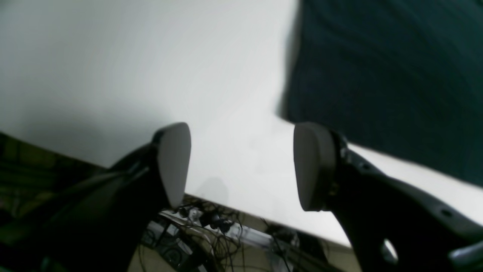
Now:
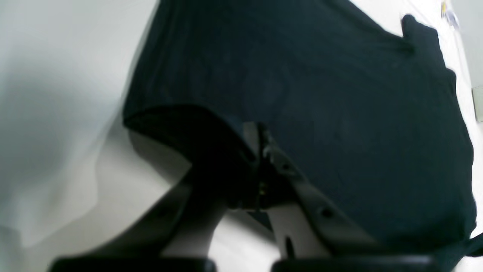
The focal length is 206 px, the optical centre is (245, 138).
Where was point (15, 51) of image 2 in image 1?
[212, 16]
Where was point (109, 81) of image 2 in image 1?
[265, 32]
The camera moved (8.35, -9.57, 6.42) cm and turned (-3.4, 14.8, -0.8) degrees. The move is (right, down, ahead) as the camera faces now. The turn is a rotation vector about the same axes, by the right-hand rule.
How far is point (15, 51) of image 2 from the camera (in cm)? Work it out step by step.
Match in image 1: (212, 16)
Lens distortion: too large to triangulate
Depth by eye ≈ 15.9 cm
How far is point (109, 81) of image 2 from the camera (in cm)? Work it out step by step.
Match in image 1: (265, 32)
Lens distortion: small
Corrected for the turn = (265, 32) rotated by (3.4, -14.8, 0.8) degrees = (213, 15)
Parallax in x = 213 − 109 = 104 px
Pixels from centre = 213 − 245 = -32 px
Depth = (focal length × move right − pixels from centre × move ahead) ÷ parallax = (206 × 8.35 − (-32) × 6.42) ÷ 104 = (1720.1 − (-205.44)) ÷ 104 = 1925.54 ÷ 104 = 18.5 cm
